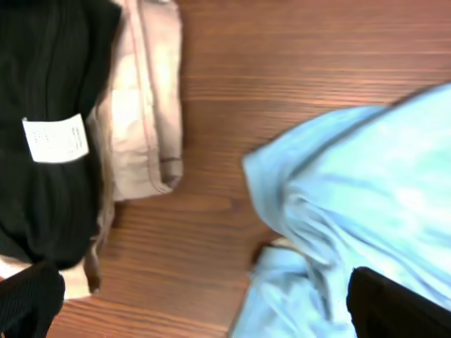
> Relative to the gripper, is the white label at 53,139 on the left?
Yep
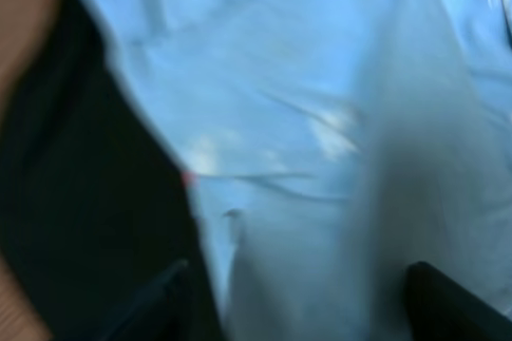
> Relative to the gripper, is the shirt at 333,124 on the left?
Nope
